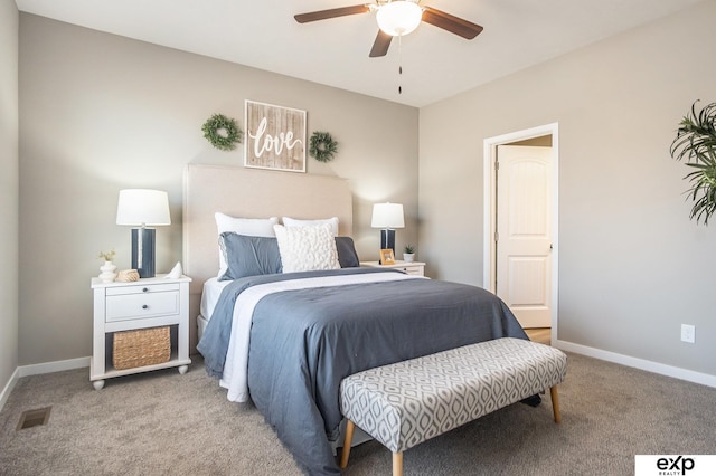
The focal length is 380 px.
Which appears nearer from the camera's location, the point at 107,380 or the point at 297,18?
the point at 297,18

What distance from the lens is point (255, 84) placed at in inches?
148

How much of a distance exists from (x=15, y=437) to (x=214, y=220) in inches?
75.3

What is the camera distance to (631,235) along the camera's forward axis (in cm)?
305

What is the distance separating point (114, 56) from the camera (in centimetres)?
311

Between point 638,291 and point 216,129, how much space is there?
3.83m

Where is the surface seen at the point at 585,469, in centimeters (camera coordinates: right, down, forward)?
(102, 104, 171)

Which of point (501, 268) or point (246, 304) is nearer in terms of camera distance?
point (246, 304)

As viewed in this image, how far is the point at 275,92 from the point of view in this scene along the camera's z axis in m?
3.88

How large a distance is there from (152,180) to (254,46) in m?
1.45

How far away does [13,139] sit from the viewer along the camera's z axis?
8.70 feet

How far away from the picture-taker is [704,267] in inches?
106

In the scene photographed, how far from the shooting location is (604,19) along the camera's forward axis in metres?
2.89

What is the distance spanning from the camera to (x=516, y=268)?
4.27m

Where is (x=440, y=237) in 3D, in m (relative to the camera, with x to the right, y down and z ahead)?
(1.02, -0.01, 4.73)

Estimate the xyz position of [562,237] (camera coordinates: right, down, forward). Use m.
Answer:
(1.88, -0.01, 3.52)

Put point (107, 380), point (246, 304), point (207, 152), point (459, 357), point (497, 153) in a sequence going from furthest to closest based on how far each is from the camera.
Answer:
1. point (497, 153)
2. point (207, 152)
3. point (107, 380)
4. point (246, 304)
5. point (459, 357)

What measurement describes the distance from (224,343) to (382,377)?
1.24 metres

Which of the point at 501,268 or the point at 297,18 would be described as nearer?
the point at 297,18

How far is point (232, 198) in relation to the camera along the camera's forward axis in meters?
3.51

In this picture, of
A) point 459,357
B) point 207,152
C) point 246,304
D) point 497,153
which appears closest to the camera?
point 459,357

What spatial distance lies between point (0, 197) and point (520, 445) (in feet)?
10.8

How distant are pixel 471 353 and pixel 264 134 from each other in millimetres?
2858
